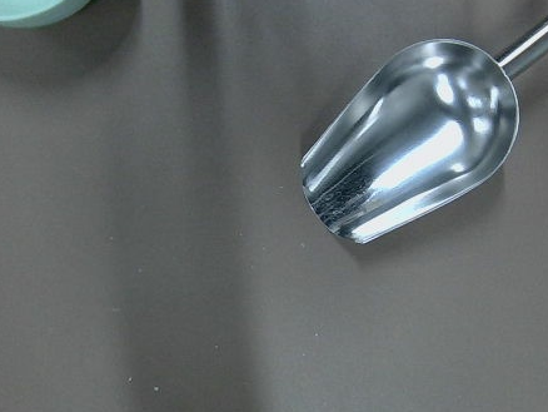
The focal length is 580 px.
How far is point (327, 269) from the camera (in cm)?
40.4
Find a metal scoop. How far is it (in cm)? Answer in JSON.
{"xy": [413, 138], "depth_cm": 37.4}
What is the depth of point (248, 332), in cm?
40.4
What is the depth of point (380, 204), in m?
0.38
